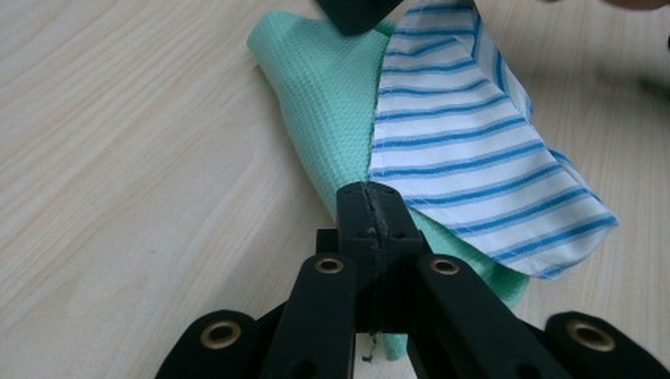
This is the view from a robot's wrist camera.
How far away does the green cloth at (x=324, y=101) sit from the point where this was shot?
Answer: 15.0 centimeters
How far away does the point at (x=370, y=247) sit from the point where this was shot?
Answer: 7.8 centimeters
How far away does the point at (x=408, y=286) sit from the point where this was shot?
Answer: 7.9 centimeters
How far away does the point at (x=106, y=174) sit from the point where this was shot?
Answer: 15.4 centimeters
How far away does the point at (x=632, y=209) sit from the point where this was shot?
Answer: 19.5 centimeters
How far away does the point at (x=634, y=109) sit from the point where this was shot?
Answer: 23.6 centimeters
